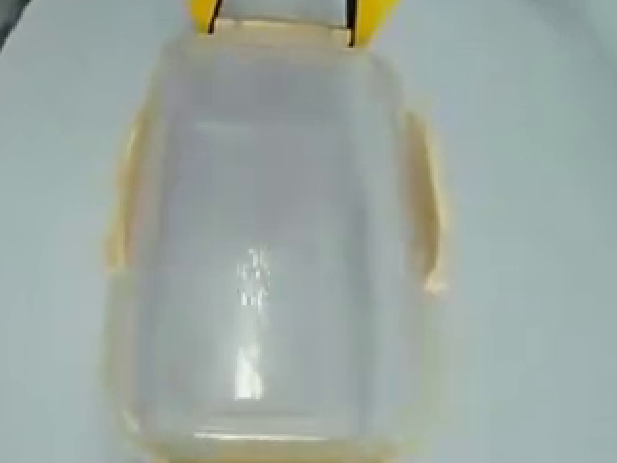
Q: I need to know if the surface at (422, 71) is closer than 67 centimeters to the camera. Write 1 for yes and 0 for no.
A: 1
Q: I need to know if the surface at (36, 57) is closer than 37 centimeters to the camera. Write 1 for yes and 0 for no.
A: 1
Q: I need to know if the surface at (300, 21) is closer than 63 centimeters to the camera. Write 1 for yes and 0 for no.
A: 1
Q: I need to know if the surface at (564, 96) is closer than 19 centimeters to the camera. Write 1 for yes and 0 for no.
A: 0
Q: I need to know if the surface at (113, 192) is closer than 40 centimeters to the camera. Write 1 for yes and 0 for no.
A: 1
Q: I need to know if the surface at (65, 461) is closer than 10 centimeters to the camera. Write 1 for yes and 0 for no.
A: 0
